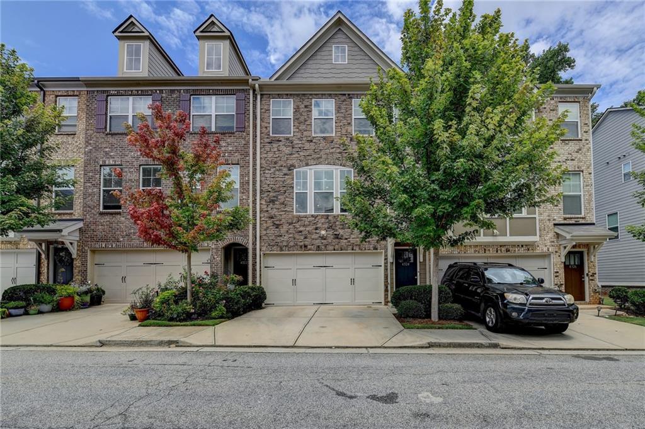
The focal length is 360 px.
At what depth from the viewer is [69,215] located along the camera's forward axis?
602 inches

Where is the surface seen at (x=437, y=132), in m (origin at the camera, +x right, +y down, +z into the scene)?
(2.76, -1.97, 8.70)

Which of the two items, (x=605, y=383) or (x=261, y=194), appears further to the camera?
(x=261, y=194)

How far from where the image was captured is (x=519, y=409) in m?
4.59

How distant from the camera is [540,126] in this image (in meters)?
9.31

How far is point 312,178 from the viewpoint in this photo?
49.5 feet

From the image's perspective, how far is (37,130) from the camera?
1262 centimetres

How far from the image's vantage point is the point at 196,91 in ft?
51.0

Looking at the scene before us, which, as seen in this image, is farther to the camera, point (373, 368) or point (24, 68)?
point (24, 68)

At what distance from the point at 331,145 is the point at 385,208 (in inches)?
224

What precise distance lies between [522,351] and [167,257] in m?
13.2

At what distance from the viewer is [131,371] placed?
621cm

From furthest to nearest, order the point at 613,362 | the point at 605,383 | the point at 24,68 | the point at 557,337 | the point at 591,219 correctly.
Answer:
1. the point at 591,219
2. the point at 24,68
3. the point at 557,337
4. the point at 613,362
5. the point at 605,383

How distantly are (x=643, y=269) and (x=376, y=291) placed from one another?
13.3 meters

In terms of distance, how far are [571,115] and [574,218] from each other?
4.43 m

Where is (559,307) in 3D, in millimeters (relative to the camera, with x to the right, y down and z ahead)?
(5574, 2191, 8523)

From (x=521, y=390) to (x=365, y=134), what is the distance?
11.7 m

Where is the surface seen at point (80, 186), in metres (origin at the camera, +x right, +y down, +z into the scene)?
(-10.17, -1.19, 15.23)

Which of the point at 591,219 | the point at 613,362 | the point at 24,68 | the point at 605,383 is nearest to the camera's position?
the point at 605,383

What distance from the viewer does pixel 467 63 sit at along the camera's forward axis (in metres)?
9.05

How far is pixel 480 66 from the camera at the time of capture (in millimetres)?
9664

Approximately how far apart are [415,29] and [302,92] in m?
6.33
